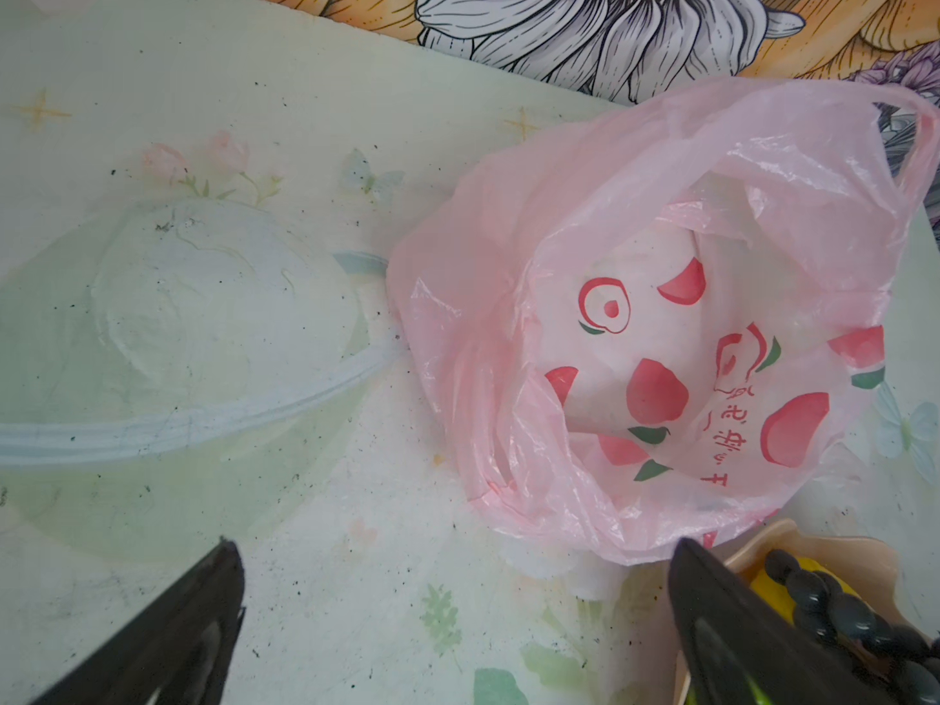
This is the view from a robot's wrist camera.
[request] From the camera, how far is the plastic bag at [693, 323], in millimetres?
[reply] 373 millimetres
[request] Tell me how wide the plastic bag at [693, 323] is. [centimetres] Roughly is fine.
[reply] 22 centimetres
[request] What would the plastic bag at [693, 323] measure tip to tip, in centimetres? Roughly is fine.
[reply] 32 centimetres
